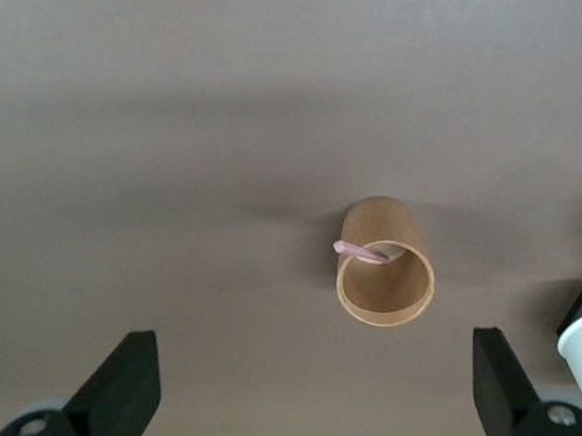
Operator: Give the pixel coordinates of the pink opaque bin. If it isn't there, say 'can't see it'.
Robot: can't see it
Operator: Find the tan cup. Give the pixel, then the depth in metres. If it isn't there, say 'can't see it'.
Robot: <387, 281>, 0.52 meters
